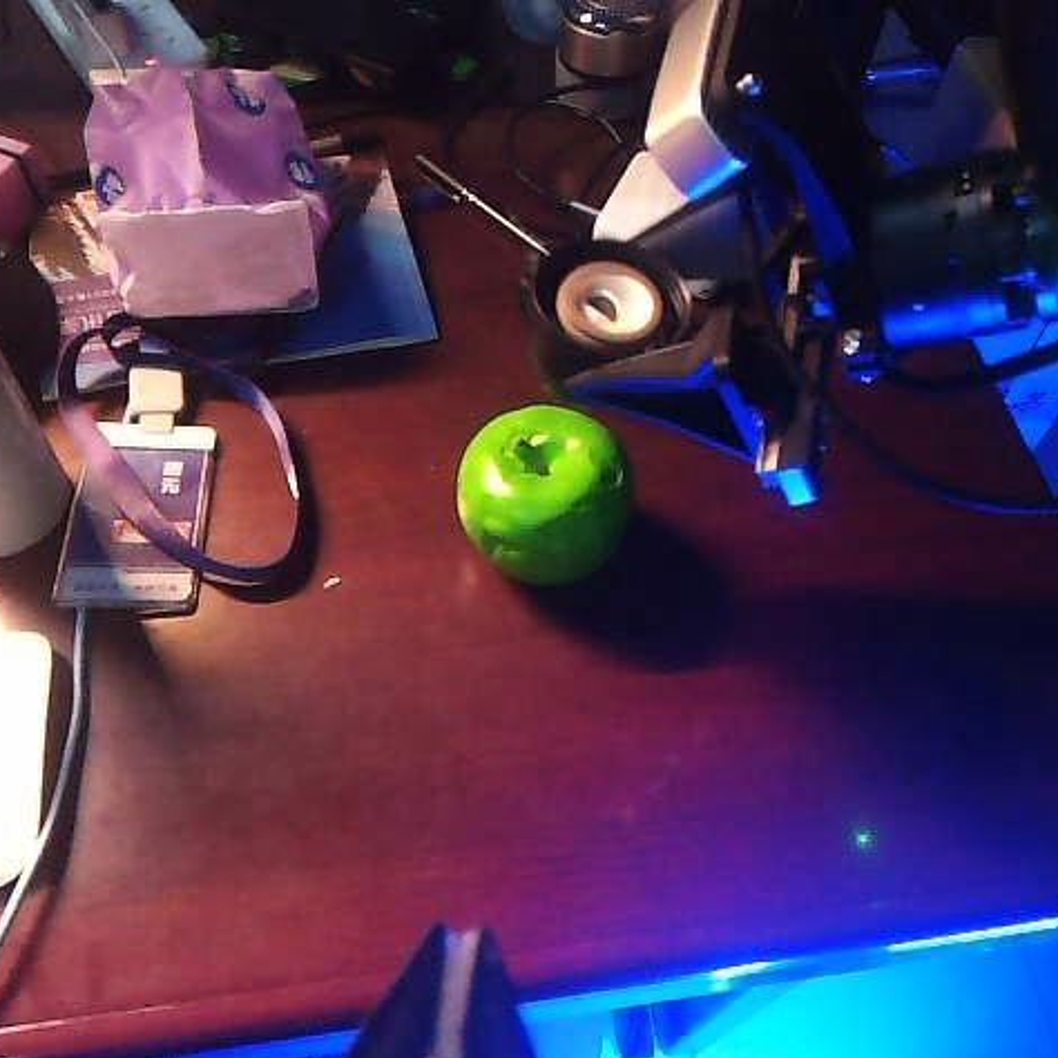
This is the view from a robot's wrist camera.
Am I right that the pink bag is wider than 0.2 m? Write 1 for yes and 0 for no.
0
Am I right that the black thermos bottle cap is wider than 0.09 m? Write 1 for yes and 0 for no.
0
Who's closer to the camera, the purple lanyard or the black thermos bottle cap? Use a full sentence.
Of the purple lanyard and the black thermos bottle cap, nearest the camera position is the black thermos bottle cap.
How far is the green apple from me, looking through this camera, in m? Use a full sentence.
Measured from the camera, the green apple is 0.436 m away.
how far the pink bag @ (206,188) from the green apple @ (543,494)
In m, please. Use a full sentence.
The pink bag and the green apple sit about 0.227 m from each other.
